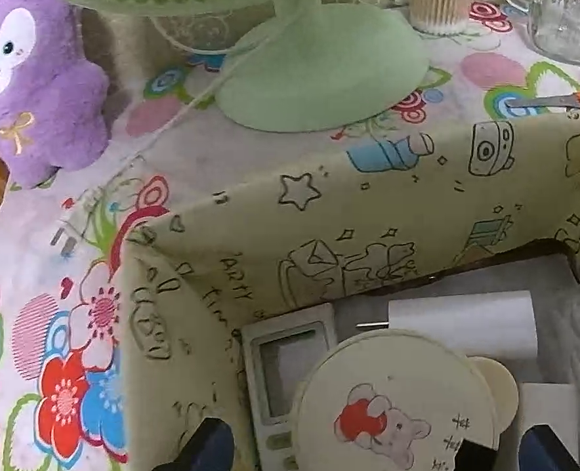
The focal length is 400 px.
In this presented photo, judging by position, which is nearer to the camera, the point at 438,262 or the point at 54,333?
the point at 438,262

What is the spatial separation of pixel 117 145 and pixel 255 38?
149 mm

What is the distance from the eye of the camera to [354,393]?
0.13m

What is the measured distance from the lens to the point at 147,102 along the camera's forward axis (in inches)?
14.30

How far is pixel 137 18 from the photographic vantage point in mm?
339

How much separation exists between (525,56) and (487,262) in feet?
0.76

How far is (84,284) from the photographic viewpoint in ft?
0.87

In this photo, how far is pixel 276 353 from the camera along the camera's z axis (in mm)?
173

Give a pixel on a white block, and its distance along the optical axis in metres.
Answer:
(468, 323), 0.133 metres

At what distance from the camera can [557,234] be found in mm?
166

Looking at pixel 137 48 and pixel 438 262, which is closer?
pixel 438 262

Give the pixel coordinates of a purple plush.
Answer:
(29, 73)

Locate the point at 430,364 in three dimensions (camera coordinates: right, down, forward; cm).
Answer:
(4.7, 4.3, 12.4)

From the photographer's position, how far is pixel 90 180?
32.5 centimetres

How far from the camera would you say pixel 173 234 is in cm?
13.6

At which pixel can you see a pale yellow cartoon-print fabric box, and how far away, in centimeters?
(370,198), 13.4 centimeters

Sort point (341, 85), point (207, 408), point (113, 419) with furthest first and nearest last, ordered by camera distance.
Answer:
point (341, 85)
point (113, 419)
point (207, 408)

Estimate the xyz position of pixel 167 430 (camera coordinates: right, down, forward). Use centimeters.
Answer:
(-3.9, 5.6, 10.8)

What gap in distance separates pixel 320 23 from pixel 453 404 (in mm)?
276

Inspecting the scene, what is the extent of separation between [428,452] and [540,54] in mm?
347
